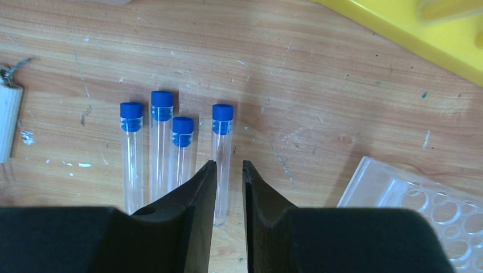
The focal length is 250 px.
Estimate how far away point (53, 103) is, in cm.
15.8
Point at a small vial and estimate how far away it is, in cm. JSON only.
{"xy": [131, 108], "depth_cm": 14.8}
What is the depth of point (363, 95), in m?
0.148
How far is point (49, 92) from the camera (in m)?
0.156
